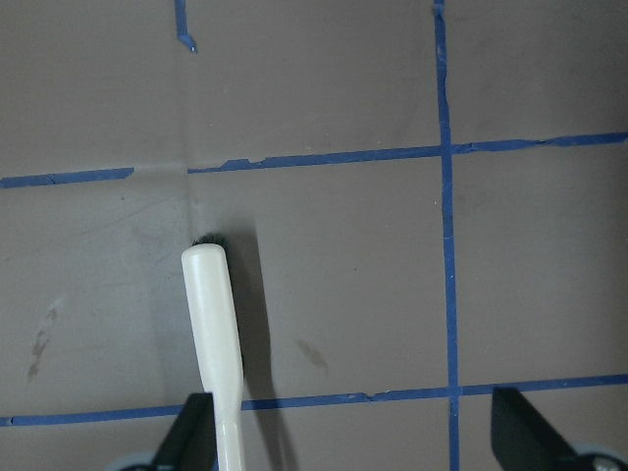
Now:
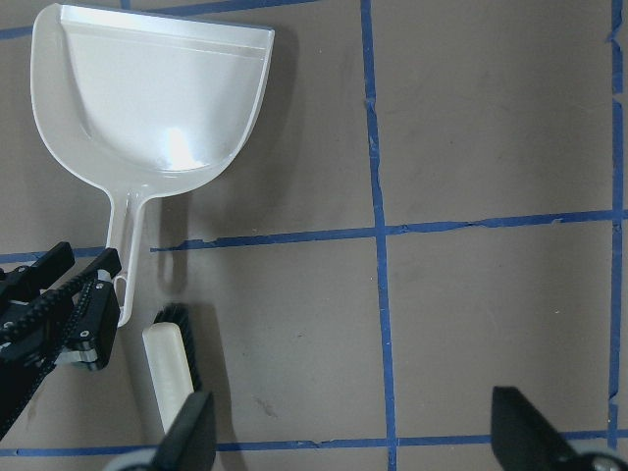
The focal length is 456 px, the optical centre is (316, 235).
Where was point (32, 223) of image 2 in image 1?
[46, 139]
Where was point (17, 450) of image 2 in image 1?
[11, 419]
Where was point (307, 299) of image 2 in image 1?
[363, 227]
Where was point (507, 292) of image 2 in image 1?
[580, 218]
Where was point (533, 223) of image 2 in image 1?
[606, 142]
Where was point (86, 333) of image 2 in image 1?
moved
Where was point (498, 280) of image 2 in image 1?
[571, 204]
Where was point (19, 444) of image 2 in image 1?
[13, 411]
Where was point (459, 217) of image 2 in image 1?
[531, 135]
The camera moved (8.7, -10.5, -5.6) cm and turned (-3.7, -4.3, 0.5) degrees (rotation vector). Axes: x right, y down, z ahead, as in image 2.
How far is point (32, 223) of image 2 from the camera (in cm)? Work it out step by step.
In image 1: (46, 139)
Lens distortion: small
With the camera's turn undone = (46, 139) rotated by (3.7, 4.3, -0.5) degrees = (86, 115)
Shift in y = 115 - 223 = -108 px
Pixels from centre = 115 - 235 = -120 px
Depth = (focal length * move down - pixels from centre * move ahead) / shift = (456 * (-10.5) - (-120) * (-5.6)) / (-108) = (-4788 - 672) / (-108) = -5460 / (-108) = 50.6 cm
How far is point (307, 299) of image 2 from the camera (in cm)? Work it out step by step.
In image 1: (363, 227)
Lens distortion: small
With the camera's turn undone = (363, 227) rotated by (3.7, 4.3, -0.5) degrees = (398, 197)
Shift in y = 197 - 299 = -102 px
Pixels from centre = 197 - 235 = -38 px
Depth = (focal length * move down - pixels from centre * move ahead) / shift = (456 * (-10.5) - (-38) * (-5.6)) / (-102) = (-4788 - 212.8) / (-102) = -5000.8 / (-102) = 49.0 cm
